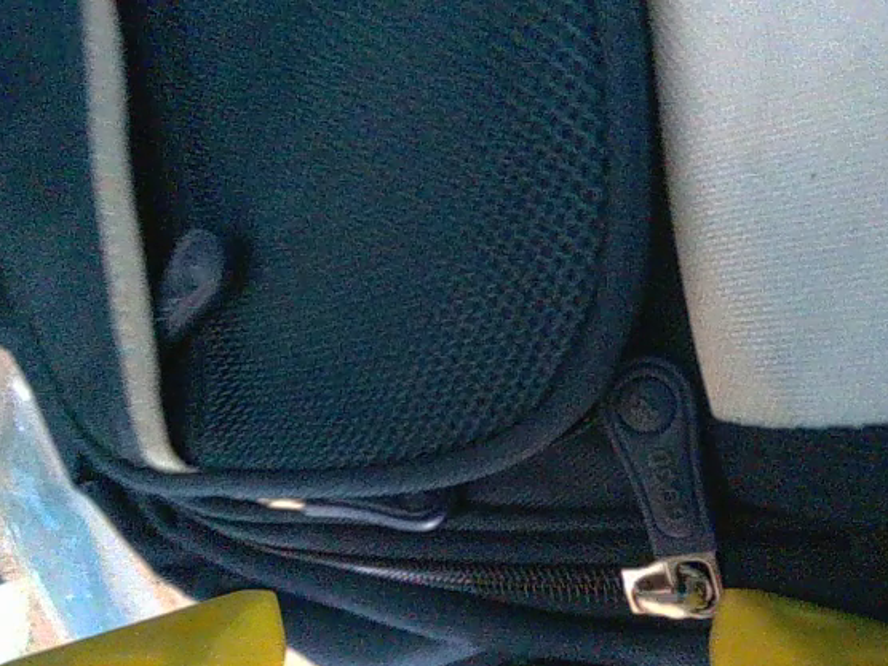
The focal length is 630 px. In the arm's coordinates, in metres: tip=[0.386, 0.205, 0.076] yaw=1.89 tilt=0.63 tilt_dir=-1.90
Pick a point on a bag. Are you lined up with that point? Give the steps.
Bag: at (337, 278)
Where the gripper would land, going straight down: (522, 601)
Offset right in the image ≈ -0.027 m
Offset up in the image ≈ 0.051 m
Image right, in the arm's axes = (cos(yaw), sin(yaw)) = (cos(1.89), sin(1.89)) = (-0.314, 0.949)
Image up, in the arm's axes = (-sin(yaw), cos(yaw)) = (-0.949, -0.314)
Move = offset right * image right + offset up * image up = -0.027 * (-0.314, 0.949) + 0.051 * (-0.949, -0.314) = (-0.040, -0.042) m
Target = tip + move = (0.386, 0.205) + (-0.040, -0.042) = (0.346, 0.163) m
Length of the move = sqrt((-0.040)^2 + (-0.042)^2) = 0.058 m
Lined up (within 0.02 m)? 0.058 >= 0.02, so no
